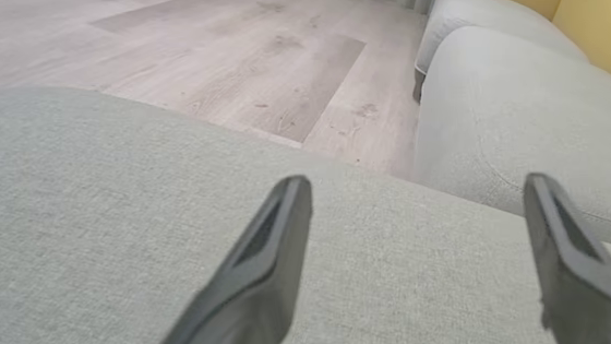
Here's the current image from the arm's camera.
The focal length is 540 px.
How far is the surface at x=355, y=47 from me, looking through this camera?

2.23 meters

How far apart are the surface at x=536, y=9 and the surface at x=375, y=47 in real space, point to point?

0.93 meters

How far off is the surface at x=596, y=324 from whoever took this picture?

0.07 meters

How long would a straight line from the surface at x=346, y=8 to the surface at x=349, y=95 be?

1.37 meters

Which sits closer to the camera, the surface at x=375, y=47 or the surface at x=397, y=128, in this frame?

The surface at x=397, y=128

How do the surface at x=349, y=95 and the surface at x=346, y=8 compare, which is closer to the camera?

The surface at x=349, y=95

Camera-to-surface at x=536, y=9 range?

2.54 meters

